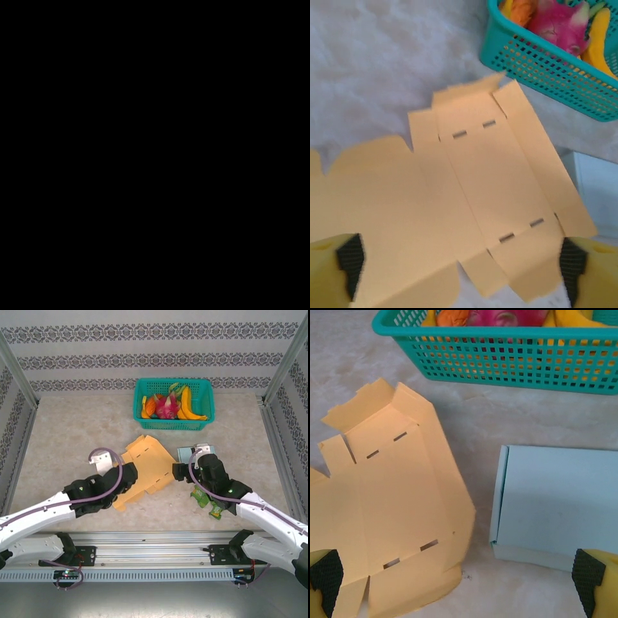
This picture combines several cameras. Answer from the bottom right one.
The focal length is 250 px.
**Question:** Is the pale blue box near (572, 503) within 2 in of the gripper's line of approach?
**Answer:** no

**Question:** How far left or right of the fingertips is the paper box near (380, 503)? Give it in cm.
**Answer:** Close to 8.8 cm left.

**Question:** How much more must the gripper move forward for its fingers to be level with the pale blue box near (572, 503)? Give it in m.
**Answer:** The pale blue box near (572, 503) is 0.110 m ahead.

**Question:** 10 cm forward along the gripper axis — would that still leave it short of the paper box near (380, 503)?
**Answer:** yes

